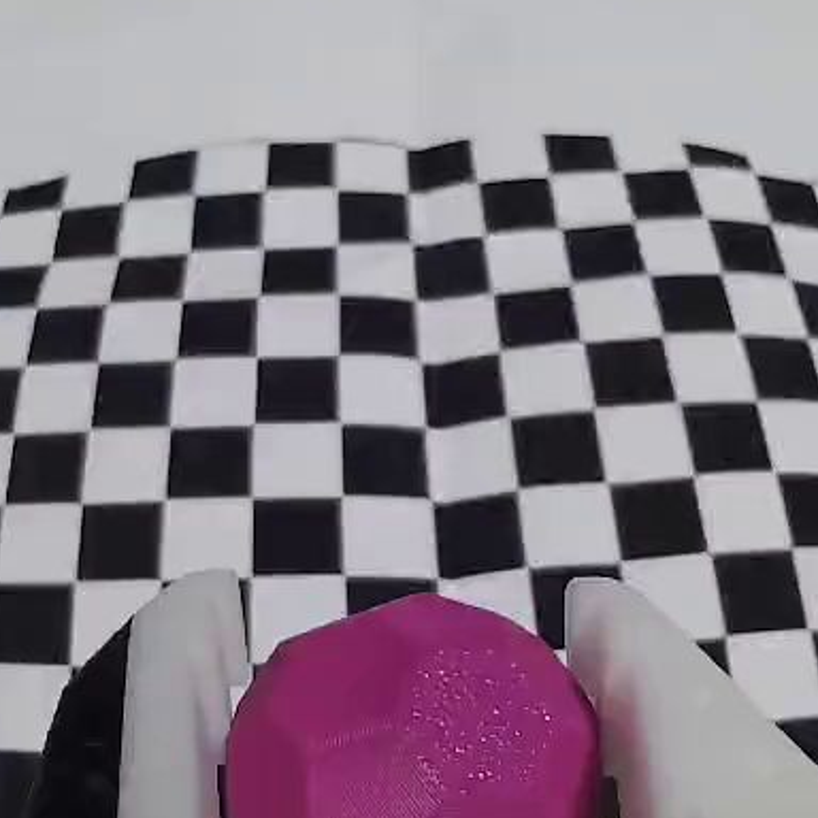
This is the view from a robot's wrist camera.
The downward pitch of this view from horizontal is 54 deg.
